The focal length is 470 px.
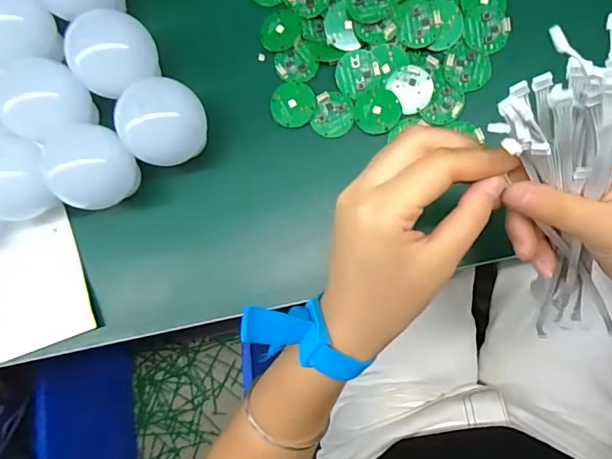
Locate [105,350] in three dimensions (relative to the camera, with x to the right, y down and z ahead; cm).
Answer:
(-43.2, 26.4, 104.1)

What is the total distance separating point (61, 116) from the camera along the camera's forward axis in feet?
1.175

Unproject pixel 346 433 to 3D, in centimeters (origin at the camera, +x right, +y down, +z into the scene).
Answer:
(4.4, 22.0, 49.3)

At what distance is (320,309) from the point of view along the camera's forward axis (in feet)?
0.854

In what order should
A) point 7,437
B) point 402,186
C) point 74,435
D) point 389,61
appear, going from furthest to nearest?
1. point 7,437
2. point 74,435
3. point 389,61
4. point 402,186

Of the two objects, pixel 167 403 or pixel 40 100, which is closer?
pixel 40 100

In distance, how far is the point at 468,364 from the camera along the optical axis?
0.530 m

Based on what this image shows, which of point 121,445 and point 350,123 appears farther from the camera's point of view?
point 121,445

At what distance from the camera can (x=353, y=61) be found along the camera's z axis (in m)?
0.357

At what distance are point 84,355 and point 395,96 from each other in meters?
0.876

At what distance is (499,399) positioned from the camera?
1.464 feet

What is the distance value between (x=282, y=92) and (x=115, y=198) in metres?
0.150

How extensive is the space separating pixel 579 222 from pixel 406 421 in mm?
340

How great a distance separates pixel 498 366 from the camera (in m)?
0.521

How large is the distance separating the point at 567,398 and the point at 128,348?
939 mm

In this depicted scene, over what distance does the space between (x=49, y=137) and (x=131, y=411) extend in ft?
2.938

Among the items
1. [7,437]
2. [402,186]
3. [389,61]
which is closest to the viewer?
[402,186]

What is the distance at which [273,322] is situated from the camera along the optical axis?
0.249 metres

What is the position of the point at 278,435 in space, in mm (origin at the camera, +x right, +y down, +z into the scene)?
(-17, 131, 294)

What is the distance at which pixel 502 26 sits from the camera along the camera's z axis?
34.3 centimetres

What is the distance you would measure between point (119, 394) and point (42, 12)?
891 millimetres

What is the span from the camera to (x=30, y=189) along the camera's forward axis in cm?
36.4
